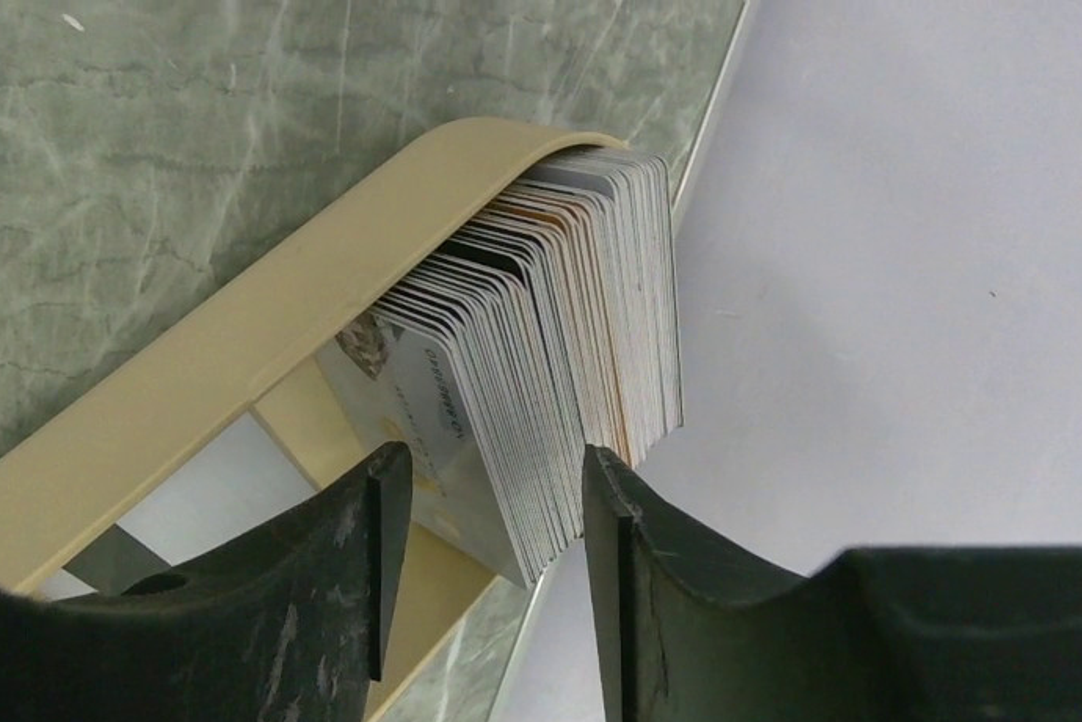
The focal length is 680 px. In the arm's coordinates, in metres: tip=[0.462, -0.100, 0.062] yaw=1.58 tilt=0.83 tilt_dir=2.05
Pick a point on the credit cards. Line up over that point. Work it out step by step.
Credit cards: pixel (551, 379)
Where the gripper would land: (495, 458)
Gap right in the picture ≈ 0.011 m
Gap up in the picture ≈ 0.018 m
Picture right, in the arm's axes = (cos(yaw), sin(yaw)) = (cos(1.58), sin(1.58)) = (-0.009, 1.000)
Picture up, in the arm's axes = (-sin(yaw), cos(yaw)) = (-1.000, -0.009)
Move = gap right × picture right + gap up × picture up = 0.011 × (-0.009, 1.000) + 0.018 × (-1.000, -0.009) = (-0.018, 0.011) m
Goal = tip + move = (0.462, -0.100) + (-0.018, 0.011) = (0.444, -0.089) m
Distance to move = √((-0.018)² + 0.011²) = 0.021 m
Lined up already (within 0.02 m)? 0.021 ≥ 0.02, so no
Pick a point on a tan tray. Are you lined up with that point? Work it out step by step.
Tan tray: pixel (221, 353)
Where the gripper would land: (495, 458)
Gap right in the picture ≈ -0.044 m
Gap up in the picture ≈ 0.034 m
Picture right, in the arm's axes = (cos(yaw), sin(yaw)) = (cos(1.58), sin(1.58)) = (-0.009, 1.000)
Picture up, in the arm's axes = (-sin(yaw), cos(yaw)) = (-1.000, -0.009)
Move = gap right × picture right + gap up × picture up = -0.044 × (-0.009, 1.000) + 0.034 × (-1.000, -0.009) = (-0.034, -0.044) m
Goal = tip + move = (0.462, -0.100) + (-0.034, -0.044) = (0.428, -0.144) m
Distance to move = √((-0.034)² + (-0.044)²) = 0.056 m
Lined up (within 0.02 m)? 0.056 ≥ 0.02, so no
